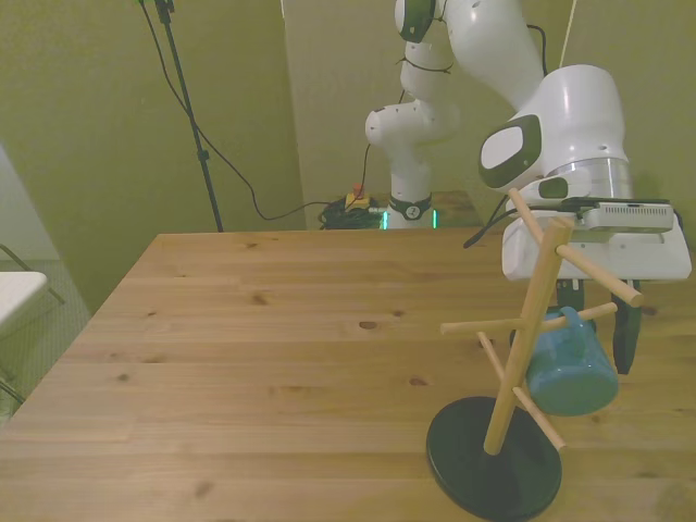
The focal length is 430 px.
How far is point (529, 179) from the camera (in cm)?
54.2
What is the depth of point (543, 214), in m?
0.458
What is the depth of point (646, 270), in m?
0.455
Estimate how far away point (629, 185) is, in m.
0.451
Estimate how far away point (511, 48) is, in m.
0.619
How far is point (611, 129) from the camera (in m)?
0.461
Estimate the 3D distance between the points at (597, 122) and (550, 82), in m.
0.082
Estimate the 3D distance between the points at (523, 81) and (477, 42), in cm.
9.2
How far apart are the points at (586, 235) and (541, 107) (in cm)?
16.7
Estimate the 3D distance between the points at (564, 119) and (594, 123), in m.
0.030
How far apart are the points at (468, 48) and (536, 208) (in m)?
0.317
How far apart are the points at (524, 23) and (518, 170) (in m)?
0.261
